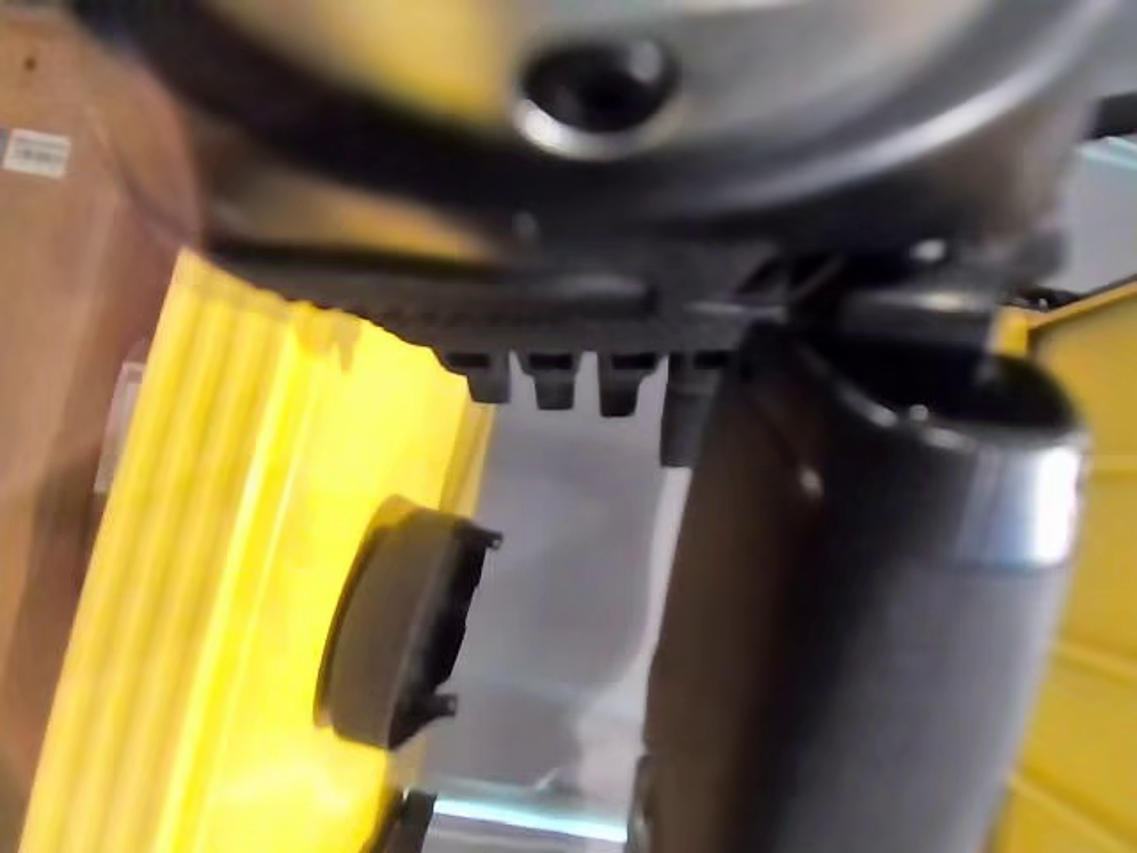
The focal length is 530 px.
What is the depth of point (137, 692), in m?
0.16
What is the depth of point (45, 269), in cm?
32.1
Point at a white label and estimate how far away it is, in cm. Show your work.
Location: (36, 150)
Endpoints: (30, 175), (38, 131)
Size in the image = sqrt((38 - 30)**2 + (175 - 131)**2) = 45 px
Actual size ~ 2.8 cm
Distance = focal length * actual size / size in the image = 530 * 2.8 / 45 = 33.0 cm
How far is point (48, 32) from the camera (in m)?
0.30
